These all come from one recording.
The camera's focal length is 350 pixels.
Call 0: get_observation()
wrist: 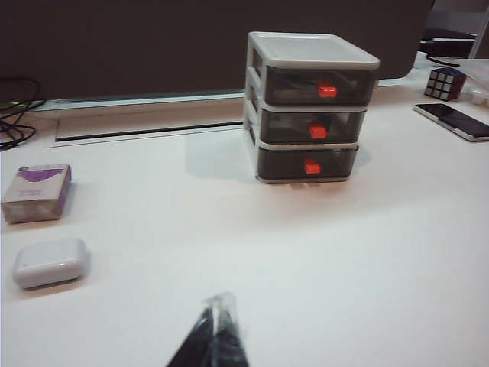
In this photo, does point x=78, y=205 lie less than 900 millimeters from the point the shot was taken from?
yes
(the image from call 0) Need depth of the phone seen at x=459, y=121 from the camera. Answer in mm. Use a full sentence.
Relative to the camera, the phone seen at x=459, y=121 sits at a depth of 664 millimeters.
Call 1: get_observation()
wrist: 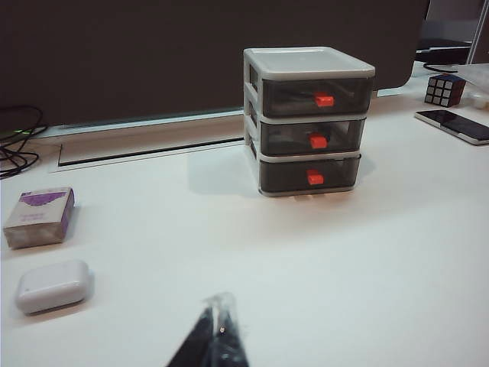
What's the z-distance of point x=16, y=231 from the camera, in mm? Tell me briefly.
The photo places point x=16, y=231 at a depth of 355 millimeters.
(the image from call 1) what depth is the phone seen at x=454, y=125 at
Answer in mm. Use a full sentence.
The phone seen at x=454, y=125 appears at a camera distance of 663 millimeters.
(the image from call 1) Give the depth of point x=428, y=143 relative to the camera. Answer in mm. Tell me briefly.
Point x=428, y=143 has a depth from the camera of 606 millimeters.
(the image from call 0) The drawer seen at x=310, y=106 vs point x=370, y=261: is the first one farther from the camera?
yes
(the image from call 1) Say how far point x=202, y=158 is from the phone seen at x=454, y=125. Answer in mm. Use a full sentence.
The 3D distance between point x=202, y=158 and the phone seen at x=454, y=125 comes to 483 millimeters.
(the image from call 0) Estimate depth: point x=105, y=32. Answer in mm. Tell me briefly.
The scene depth at point x=105, y=32 is 579 millimeters.
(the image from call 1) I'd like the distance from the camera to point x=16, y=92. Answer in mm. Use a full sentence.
Relative to the camera, point x=16, y=92 sits at a depth of 571 millimeters.
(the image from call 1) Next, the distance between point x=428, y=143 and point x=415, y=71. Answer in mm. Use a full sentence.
In the real scene, point x=428, y=143 and point x=415, y=71 are separated by 654 millimeters, point to point.
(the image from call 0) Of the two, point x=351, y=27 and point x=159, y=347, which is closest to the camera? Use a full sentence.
For point x=351, y=27 versus point x=159, y=347, closer to the camera is point x=159, y=347.
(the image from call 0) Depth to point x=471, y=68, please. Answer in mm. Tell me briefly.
The distance from the camera to point x=471, y=68 is 805 millimeters.
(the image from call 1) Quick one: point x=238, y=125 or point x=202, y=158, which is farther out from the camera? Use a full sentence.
Between point x=238, y=125 and point x=202, y=158, the one that lies farther from the camera is point x=238, y=125.
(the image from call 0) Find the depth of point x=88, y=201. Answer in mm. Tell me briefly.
The depth of point x=88, y=201 is 403 millimeters.
